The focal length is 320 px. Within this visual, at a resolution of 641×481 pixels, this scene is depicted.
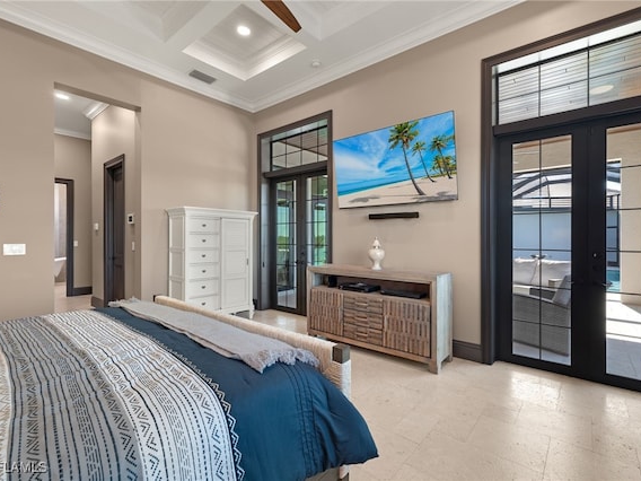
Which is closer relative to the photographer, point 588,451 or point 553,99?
point 588,451

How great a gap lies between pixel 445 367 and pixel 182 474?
268cm

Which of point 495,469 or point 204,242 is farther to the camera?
point 204,242

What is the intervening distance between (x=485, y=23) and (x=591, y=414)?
344 centimetres

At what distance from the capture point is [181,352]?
1.51 metres

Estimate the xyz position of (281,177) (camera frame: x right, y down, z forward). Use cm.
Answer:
(-64, -104, 535)

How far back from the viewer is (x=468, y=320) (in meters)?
3.19

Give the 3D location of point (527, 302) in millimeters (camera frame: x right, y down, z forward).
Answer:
(2006, 595, 3028)

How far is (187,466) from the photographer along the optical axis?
3.20 ft

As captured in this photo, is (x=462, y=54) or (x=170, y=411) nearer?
(x=170, y=411)

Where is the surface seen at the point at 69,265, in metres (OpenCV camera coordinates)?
(-4.97, 0.50, 6.52)

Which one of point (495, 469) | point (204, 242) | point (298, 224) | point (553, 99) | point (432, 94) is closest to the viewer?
point (495, 469)

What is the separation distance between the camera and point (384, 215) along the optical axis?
377 cm

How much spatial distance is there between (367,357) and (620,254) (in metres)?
2.39

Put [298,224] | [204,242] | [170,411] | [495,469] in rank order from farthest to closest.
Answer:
[298,224] → [204,242] → [495,469] → [170,411]

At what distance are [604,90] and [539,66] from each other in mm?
592

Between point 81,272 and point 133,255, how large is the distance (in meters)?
3.25

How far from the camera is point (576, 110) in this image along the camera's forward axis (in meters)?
2.67

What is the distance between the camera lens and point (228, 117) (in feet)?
16.9

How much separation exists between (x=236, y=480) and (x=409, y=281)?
2416 mm

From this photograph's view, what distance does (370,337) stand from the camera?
11.1 ft

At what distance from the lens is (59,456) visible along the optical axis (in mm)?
848

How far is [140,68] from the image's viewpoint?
161 inches
